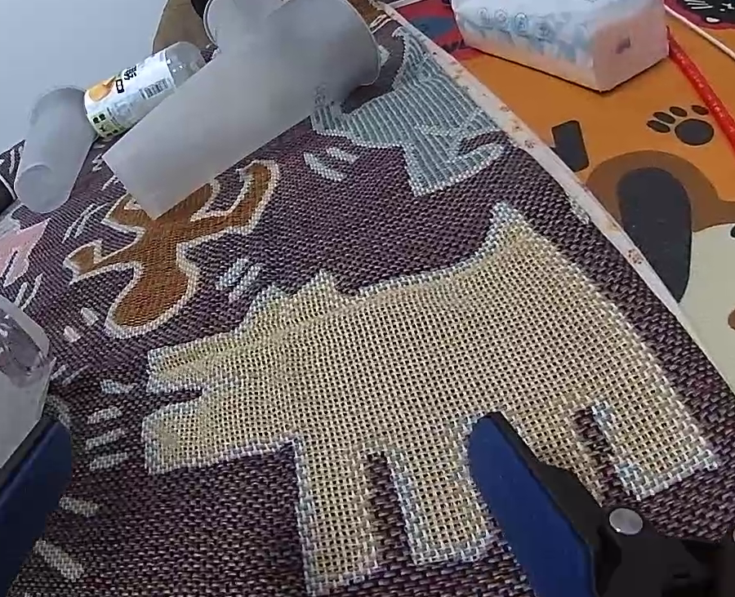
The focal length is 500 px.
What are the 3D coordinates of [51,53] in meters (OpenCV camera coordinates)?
(-1.122, -0.910, 1.409)

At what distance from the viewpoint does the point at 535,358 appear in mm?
159

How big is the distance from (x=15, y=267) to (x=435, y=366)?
359 mm

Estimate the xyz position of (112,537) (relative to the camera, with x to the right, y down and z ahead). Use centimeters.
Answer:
(-9.0, 9.1, 15.3)

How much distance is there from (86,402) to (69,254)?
0.161 m

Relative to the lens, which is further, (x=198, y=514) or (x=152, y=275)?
(x=152, y=275)

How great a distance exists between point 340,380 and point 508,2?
0.896ft

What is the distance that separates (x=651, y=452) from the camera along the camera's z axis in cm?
12.3

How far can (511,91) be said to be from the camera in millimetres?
298

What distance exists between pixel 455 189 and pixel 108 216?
263 millimetres

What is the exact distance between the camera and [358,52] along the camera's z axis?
11.98 inches

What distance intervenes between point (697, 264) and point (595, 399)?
8.3cm

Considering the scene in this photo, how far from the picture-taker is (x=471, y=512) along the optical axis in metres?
0.134

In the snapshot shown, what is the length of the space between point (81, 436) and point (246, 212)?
0.497 ft

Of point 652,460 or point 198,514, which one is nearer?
point 652,460

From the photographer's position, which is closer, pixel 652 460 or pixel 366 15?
pixel 652 460

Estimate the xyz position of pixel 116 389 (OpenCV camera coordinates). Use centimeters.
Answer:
(-11.4, 4.4, 20.8)

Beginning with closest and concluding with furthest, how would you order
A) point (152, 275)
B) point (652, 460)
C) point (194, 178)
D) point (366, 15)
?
point (652, 460)
point (152, 275)
point (194, 178)
point (366, 15)

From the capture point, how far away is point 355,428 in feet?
0.535

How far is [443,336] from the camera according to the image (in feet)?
0.580

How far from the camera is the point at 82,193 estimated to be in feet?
1.299

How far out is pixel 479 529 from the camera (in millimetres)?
129

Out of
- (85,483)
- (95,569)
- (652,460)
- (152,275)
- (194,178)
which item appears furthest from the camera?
(194,178)
